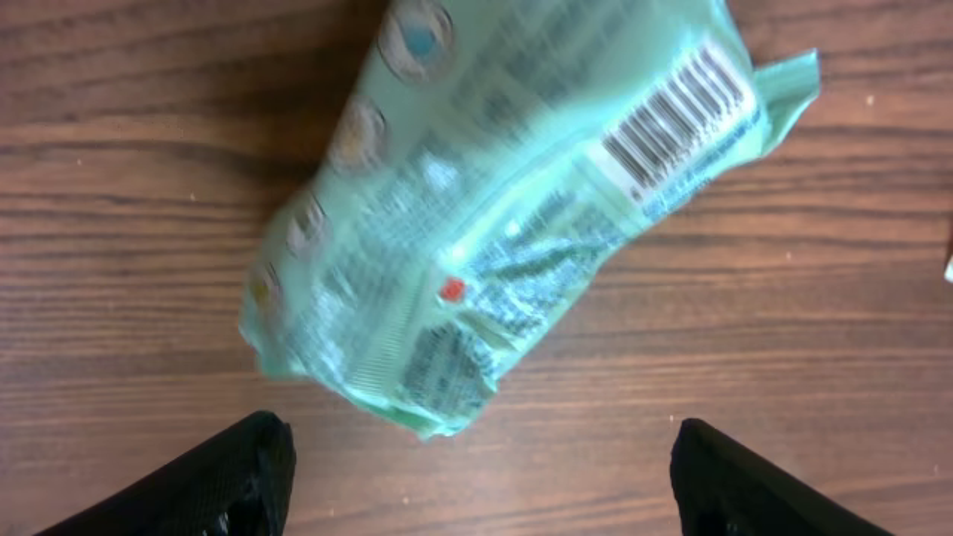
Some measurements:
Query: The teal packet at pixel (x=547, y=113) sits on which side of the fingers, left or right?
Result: right
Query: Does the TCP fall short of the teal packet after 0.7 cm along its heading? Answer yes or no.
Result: Yes
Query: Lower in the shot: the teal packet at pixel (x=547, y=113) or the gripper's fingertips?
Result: The gripper's fingertips
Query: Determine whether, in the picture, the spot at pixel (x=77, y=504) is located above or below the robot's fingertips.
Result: Below
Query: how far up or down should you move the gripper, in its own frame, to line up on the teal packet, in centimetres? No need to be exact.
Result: 6 up
